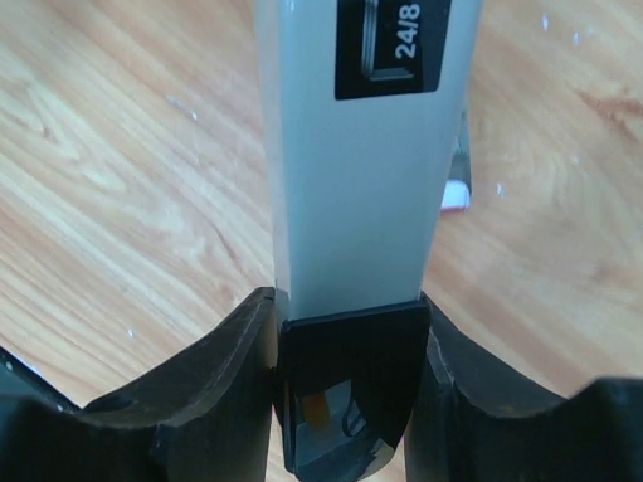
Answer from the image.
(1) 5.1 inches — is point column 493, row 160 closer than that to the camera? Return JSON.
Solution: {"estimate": false}
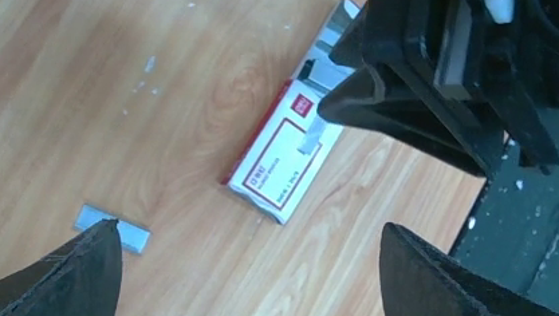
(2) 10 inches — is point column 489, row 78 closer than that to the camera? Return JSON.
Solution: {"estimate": true}
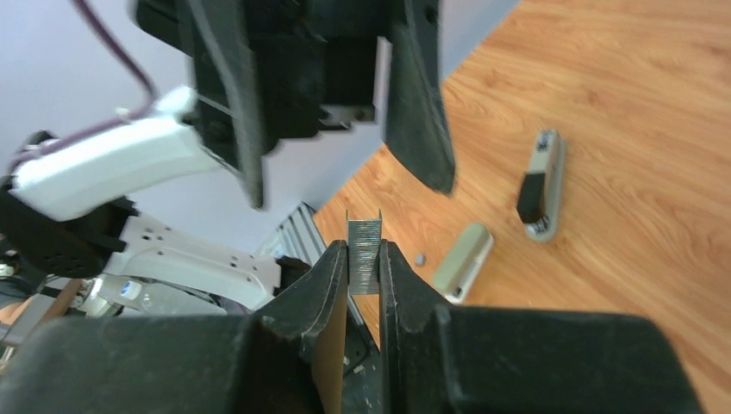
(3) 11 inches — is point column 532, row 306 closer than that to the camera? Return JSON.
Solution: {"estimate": false}
